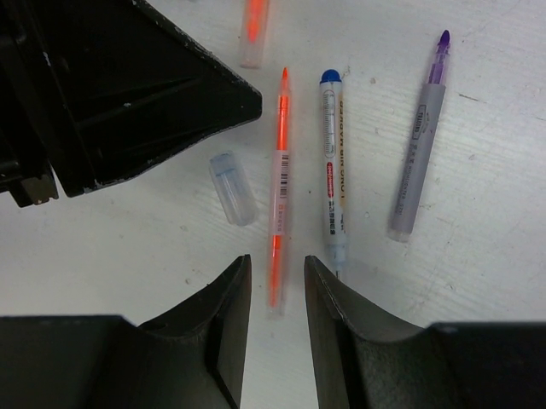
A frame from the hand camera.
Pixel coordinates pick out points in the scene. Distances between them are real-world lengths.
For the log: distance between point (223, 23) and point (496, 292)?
~21.2 cm
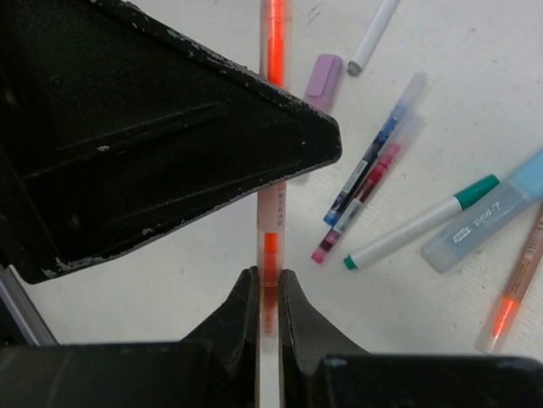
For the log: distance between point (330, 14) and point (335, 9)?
~0.6 cm
